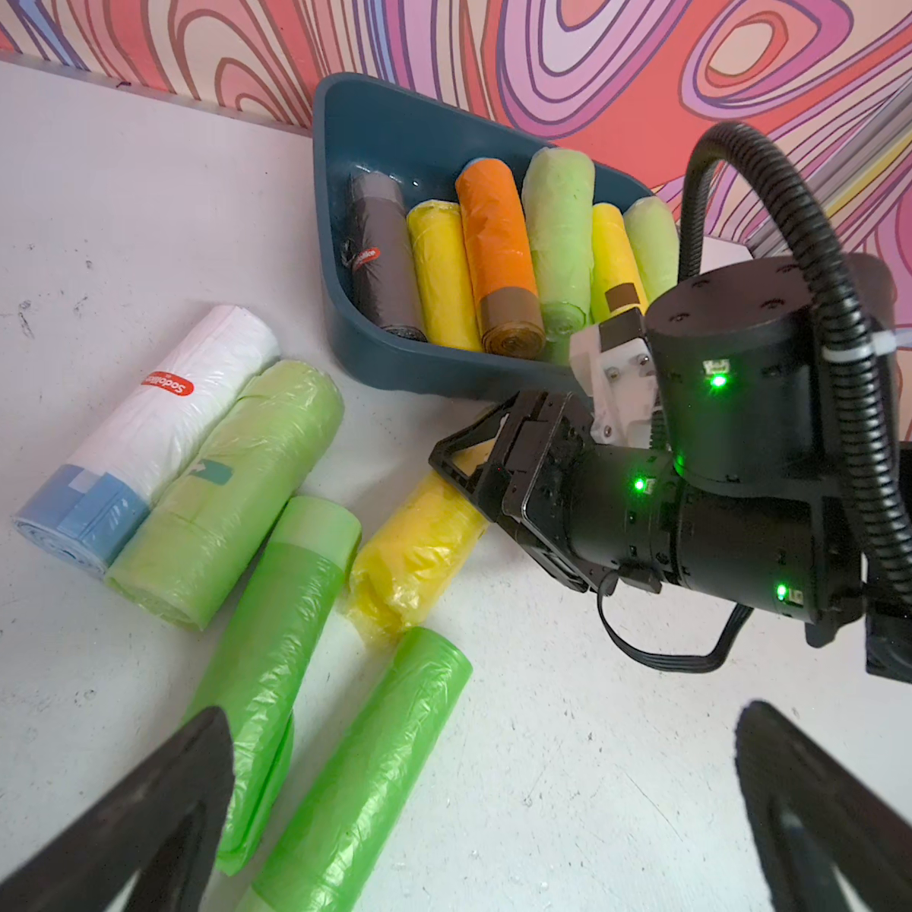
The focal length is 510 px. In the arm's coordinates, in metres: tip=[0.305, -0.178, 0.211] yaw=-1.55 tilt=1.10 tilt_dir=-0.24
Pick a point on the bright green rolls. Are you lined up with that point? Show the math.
Bright green rolls: at (369, 759)
Going straight down, the gripper lands at: (296, 776)
Error right in the image ≈ 0.025 m
Error up in the image ≈ 0.005 m
Image right, in the arm's axes = (cos(yaw), sin(yaw)) = (cos(-1.55), sin(-1.55)) = (0.021, -1.000)
Image up, in the arm's axes = (-sin(yaw), cos(yaw)) = (1.000, 0.021)
Move = error right × image right + error up × image up = 0.025 × (0.021, -1.000) + 0.005 × (1.000, 0.021) = (0.006, -0.025) m
Target = tip + move = (0.305, -0.178) + (0.006, -0.025) = (0.311, -0.203) m
Length of the move = √(0.006² + (-0.025)²) = 0.026 m
Lined up (within 0.02 m)? 0.026 ≥ 0.02, so no
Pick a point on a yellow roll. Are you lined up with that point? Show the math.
Yellow roll: at (417, 551)
Going straight down, the gripper lands at: (296, 776)
Error right in the image ≈ 0.036 m
Error up in the image ≈ 0.093 m
Image right, in the arm's axes = (cos(yaw), sin(yaw)) = (cos(-1.55), sin(-1.55)) = (0.021, -1.000)
Image up, in the arm's axes = (-sin(yaw), cos(yaw)) = (1.000, 0.021)
Move = error right × image right + error up × image up = 0.036 × (0.021, -1.000) + 0.093 × (1.000, 0.021) = (0.094, -0.034) m
Target = tip + move = (0.305, -0.178) + (0.094, -0.034) = (0.399, -0.212) m
Length of the move = √(0.094² + (-0.034)²) = 0.100 m
Lined up (within 0.02 m)? 0.100 ≥ 0.02, so no
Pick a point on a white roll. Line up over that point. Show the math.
White roll: at (171, 425)
Going straight down, the gripper lands at: (296, 776)
Error right in the image ≈ -0.091 m
Error up in the image ≈ 0.137 m
Image right, in the arm's axes = (cos(yaw), sin(yaw)) = (cos(-1.55), sin(-1.55)) = (0.021, -1.000)
Image up, in the arm's axes = (-sin(yaw), cos(yaw)) = (1.000, 0.021)
Move = error right × image right + error up × image up = -0.091 × (0.021, -1.000) + 0.137 × (1.000, 0.021) = (0.135, 0.094) m
Target = tip + move = (0.305, -0.178) + (0.135, 0.094) = (0.440, -0.084) m
Length of the move = √(0.135² + 0.094²) = 0.165 m
Already lined up (within 0.02 m)? 0.165 ≥ 0.02, so no
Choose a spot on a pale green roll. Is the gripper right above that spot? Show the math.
Pale green roll: at (229, 482)
Going straight down, the gripper lands at: (296, 776)
Error right in the image ≈ -0.059 m
Error up in the image ≈ 0.110 m
Image right, in the arm's axes = (cos(yaw), sin(yaw)) = (cos(-1.55), sin(-1.55)) = (0.021, -1.000)
Image up, in the arm's axes = (-sin(yaw), cos(yaw)) = (1.000, 0.021)
Move = error right × image right + error up × image up = -0.059 × (0.021, -1.000) + 0.110 × (1.000, 0.021) = (0.109, 0.061) m
Target = tip + move = (0.305, -0.178) + (0.109, 0.061) = (0.414, -0.117) m
Length of the move = √(0.109² + 0.061²) = 0.125 m
Lined up (within 0.02 m)? 0.125 ≥ 0.02, so no
